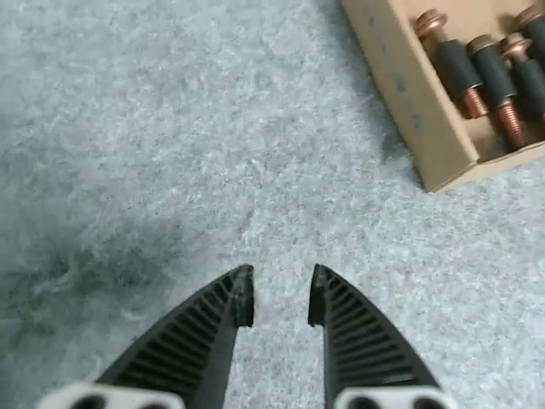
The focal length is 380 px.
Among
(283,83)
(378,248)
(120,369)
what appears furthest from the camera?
(283,83)

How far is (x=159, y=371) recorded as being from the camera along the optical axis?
0.269 feet

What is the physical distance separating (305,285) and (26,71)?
0.693 ft

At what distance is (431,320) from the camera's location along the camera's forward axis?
0.665 feet

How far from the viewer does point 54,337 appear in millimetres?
191

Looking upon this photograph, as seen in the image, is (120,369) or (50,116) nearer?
(120,369)

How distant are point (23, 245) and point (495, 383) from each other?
0.255 metres

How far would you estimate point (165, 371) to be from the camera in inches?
3.24

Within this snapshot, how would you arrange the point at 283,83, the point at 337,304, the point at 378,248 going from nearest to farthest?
the point at 337,304 → the point at 378,248 → the point at 283,83

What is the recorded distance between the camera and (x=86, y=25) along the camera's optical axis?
24.6 centimetres

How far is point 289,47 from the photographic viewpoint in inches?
9.76

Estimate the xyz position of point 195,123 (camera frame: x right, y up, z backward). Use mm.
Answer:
(-52, 48, -229)

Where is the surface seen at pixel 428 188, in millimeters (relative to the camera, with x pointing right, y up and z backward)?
(84, 9, -221)

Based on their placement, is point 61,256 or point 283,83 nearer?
point 61,256

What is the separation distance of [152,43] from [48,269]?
0.148 m

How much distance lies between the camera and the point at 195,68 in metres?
0.240

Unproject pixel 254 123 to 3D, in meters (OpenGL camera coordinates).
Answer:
(-0.017, 0.049, -0.231)

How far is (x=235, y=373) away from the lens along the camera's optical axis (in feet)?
0.631

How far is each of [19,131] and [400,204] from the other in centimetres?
22.4

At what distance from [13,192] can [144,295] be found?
9.4cm

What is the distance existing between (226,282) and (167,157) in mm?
127

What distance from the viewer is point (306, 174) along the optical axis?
0.731 feet

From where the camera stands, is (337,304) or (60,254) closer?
(337,304)
